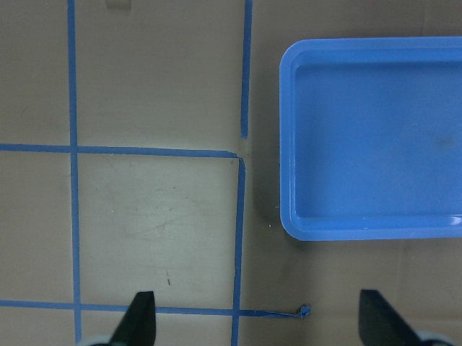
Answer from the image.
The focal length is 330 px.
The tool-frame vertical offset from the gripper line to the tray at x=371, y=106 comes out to 12cm up.
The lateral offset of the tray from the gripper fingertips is 18cm to the right.
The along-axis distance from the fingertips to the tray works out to 32cm.
